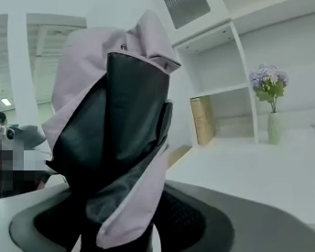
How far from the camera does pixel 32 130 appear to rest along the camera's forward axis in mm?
505

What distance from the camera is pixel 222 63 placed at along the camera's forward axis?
0.748m

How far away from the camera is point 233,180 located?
1.369 feet

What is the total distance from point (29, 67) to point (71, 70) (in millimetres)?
1550

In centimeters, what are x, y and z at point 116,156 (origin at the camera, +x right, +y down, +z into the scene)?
(-2.1, 1.7, 7.2)

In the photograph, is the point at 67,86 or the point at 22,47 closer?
the point at 67,86

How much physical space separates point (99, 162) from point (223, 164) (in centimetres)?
53.8

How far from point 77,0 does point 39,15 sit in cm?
64.1

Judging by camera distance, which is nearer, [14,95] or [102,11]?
[14,95]

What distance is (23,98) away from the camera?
893mm

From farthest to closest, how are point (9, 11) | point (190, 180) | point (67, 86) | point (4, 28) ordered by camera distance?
1. point (4, 28)
2. point (9, 11)
3. point (190, 180)
4. point (67, 86)

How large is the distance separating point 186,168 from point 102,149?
0.516 m

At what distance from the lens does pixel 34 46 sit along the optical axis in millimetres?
1467

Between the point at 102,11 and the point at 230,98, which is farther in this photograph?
the point at 102,11

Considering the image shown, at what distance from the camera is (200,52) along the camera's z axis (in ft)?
2.601

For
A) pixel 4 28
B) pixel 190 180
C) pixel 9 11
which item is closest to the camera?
pixel 190 180

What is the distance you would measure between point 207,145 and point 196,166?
203 mm

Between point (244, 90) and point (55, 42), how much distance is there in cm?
286.3

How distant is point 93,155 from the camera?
0.070 meters

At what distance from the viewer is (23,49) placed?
33.07 inches

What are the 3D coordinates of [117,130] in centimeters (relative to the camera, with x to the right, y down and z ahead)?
(-2.1, 0.3, 7.2)

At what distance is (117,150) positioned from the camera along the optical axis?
0.072 metres

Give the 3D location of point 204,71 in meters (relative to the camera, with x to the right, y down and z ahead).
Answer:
(0.298, -0.319, 0.821)
